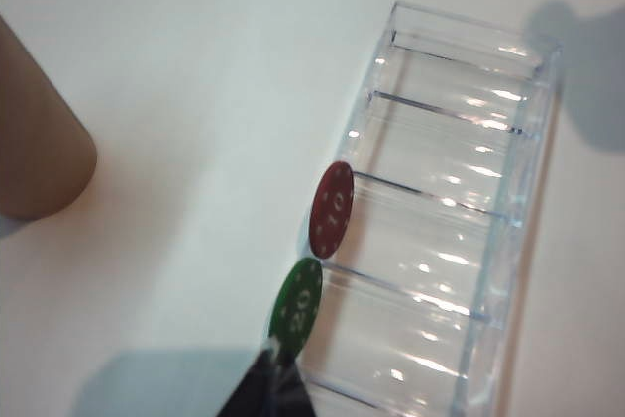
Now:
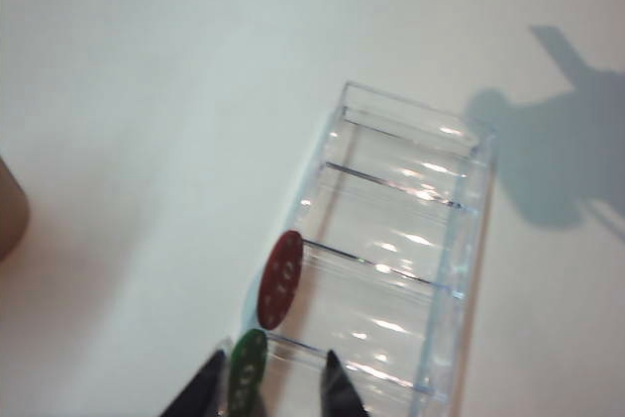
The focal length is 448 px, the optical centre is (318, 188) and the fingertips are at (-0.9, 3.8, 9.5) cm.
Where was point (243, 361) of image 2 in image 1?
[299, 287]
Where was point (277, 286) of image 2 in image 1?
[328, 217]
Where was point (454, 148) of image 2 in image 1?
[514, 69]
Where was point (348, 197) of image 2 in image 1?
[399, 127]
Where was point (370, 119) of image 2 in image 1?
[422, 42]
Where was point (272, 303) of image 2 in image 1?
[324, 233]
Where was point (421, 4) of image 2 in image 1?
out of view
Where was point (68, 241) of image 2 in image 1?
[132, 177]
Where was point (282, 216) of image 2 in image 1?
[331, 149]
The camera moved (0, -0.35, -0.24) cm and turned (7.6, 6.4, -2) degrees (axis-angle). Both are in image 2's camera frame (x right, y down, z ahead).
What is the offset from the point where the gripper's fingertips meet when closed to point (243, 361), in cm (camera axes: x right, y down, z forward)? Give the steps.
Same point in image 1: (299, 287)
Lens distortion: small
Corrected for the turn = (299, 287) rotated by (-7.6, -6.4, 2) degrees = (242, 352)
Disparity in y = 352 - 361 = -9 px, too small to triangulate
Depth by eye ≈ 14.7 cm
Right of the camera = (x - centre x) * depth / focal length = (243 - 318) * 14.7 / 448 = -2.5 cm
Down from the camera = (y - centre y) * depth / focal length = (361 - 188) * 14.7 / 448 = 5.7 cm
From the fingertips = (right, down, depth) - fingertips = (-2.5, 5.7, 14.7) - (-0.9, 3.8, 9.5) = (-1.6, 1.9, 5.2) cm
Between the fingers? no
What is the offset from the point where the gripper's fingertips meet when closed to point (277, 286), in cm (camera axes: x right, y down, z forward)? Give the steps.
Same point in image 1: (328, 217)
Lens distortion: small
Corrected for the turn = (328, 217) rotated by (-7.6, -6.4, 2) degrees = (275, 277)
Disparity in y = 277 - 286 = -9 px, too small to triangulate
Depth by eye ≈ 16.3 cm
Right of the camera = (x - centre x) * depth / focal length = (277 - 318) * 16.3 / 448 = -1.5 cm
Down from the camera = (y - centre y) * depth / focal length = (286 - 188) * 16.3 / 448 = 3.6 cm
From the fingertips = (right, down, depth) - fingertips = (-1.5, 3.6, 16.3) - (-0.9, 3.8, 9.5) = (-0.6, -0.2, 6.8) cm
Between the fingers? no
